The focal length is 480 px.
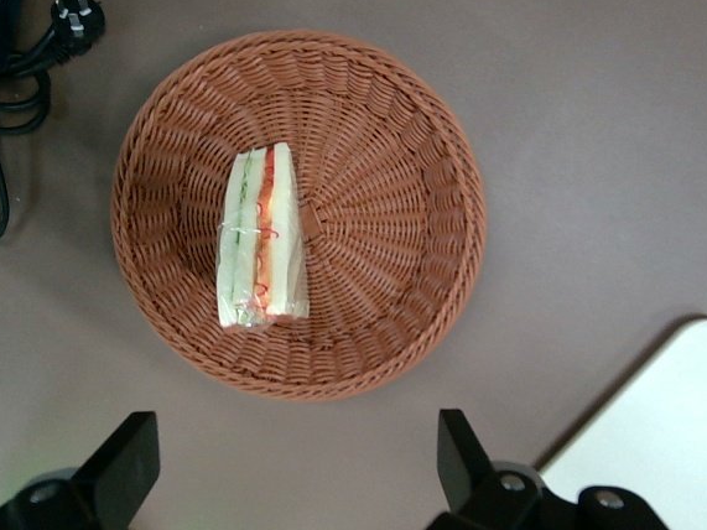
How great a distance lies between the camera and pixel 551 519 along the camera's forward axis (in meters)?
0.10

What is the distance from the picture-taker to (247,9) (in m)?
0.39

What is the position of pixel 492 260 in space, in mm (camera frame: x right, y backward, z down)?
(125, -432, -4)

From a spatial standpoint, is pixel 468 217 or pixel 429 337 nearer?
pixel 468 217

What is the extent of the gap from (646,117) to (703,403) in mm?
280

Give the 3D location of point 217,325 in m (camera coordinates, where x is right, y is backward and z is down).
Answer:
(-0.121, -0.428, 0.053)

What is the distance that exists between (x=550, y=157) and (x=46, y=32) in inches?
16.70

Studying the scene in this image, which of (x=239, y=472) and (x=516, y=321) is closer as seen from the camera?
(x=516, y=321)

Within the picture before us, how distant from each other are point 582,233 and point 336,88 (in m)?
0.25

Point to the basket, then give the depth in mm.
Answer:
(369,203), 402 mm

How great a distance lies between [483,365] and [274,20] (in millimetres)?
358

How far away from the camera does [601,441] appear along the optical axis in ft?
1.54

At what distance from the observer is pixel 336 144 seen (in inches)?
15.49

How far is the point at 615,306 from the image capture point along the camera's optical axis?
439 millimetres

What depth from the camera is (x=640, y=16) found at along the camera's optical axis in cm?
37.8

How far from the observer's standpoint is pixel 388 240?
41.1 cm

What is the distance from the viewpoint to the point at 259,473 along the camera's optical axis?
1.629ft

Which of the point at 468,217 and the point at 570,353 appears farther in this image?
the point at 570,353
